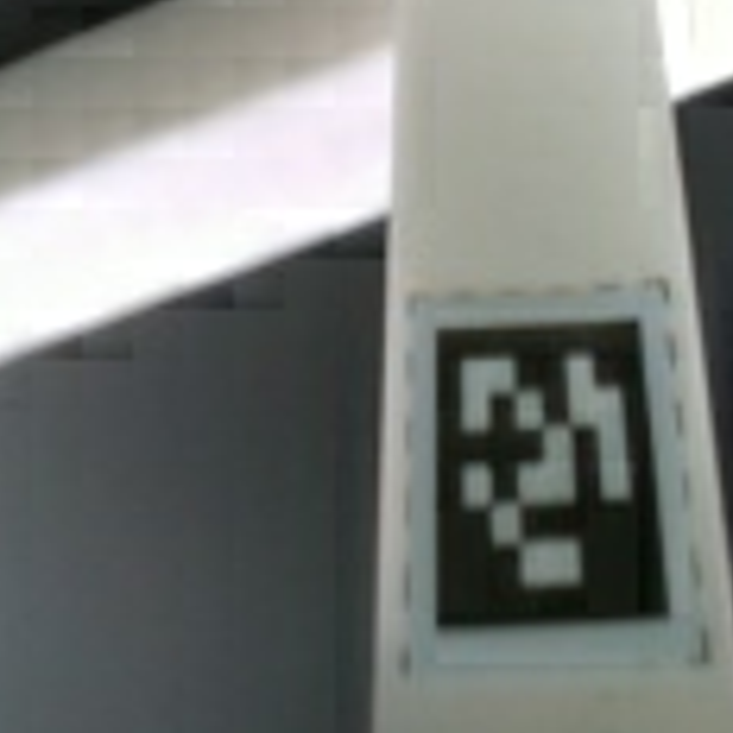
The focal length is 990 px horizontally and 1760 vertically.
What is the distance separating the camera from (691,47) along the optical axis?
186 millimetres

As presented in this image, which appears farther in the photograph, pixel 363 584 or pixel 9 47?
pixel 363 584

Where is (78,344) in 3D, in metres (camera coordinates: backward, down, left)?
(-0.262, -0.003, 0.071)

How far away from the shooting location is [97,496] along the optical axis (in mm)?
282

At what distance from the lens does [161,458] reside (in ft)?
0.903

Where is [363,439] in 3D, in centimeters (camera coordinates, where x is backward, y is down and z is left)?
(-26.9, 1.1, 0.1)

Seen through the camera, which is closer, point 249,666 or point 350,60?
point 350,60

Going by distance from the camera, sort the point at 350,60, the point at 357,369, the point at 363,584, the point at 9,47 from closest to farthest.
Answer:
the point at 350,60, the point at 9,47, the point at 357,369, the point at 363,584

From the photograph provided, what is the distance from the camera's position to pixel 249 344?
259 millimetres

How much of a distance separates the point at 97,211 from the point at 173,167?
0.054 ft

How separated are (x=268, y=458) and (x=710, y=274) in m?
0.119

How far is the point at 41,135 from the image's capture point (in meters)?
0.212

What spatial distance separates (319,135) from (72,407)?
0.340 feet

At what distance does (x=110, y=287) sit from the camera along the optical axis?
21.2 cm

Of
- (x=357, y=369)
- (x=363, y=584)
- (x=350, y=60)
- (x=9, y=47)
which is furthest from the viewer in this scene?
(x=363, y=584)

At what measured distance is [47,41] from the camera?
229mm

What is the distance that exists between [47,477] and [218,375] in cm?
5.1

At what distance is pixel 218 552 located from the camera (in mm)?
288

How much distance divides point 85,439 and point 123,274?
0.234 ft

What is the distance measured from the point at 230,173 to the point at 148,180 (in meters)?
0.016

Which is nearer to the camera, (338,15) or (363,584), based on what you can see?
(338,15)

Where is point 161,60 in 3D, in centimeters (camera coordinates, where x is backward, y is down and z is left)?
(-21.1, -3.5, 4.1)

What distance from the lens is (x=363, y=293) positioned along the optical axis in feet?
0.824
